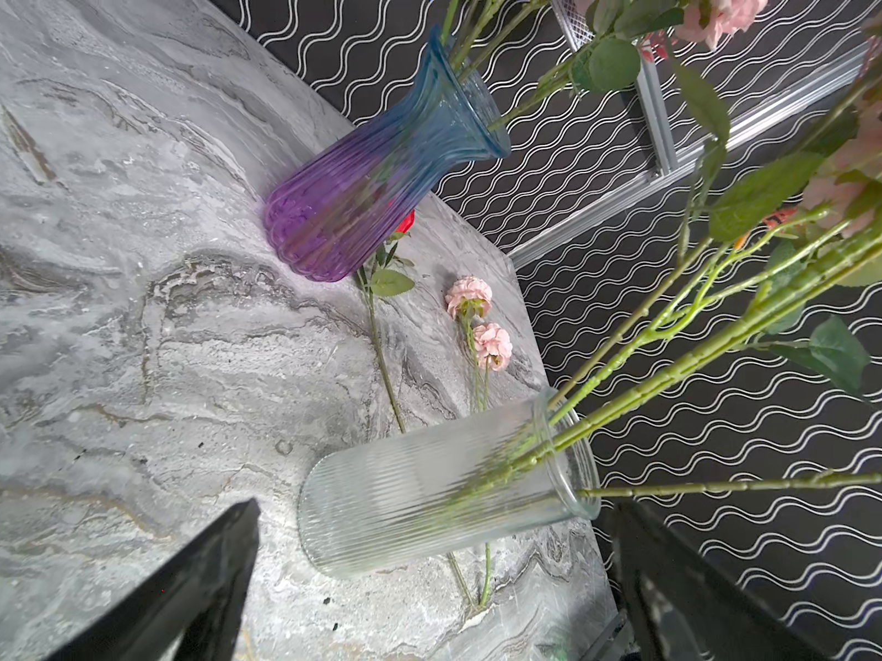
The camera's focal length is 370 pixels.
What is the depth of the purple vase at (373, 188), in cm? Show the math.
Actual size ≈ 22.7 cm
Edges: (293, 270), (481, 80)
Size in pixels = √((481 − 293)² + (270 − 80)²) = 267 px
Distance from the camera = focal length × actual size ÷ size in pixels = 370 × 22.7 ÷ 267 = 31.5 cm
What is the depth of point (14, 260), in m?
0.205
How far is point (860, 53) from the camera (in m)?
0.658
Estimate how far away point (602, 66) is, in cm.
28.1
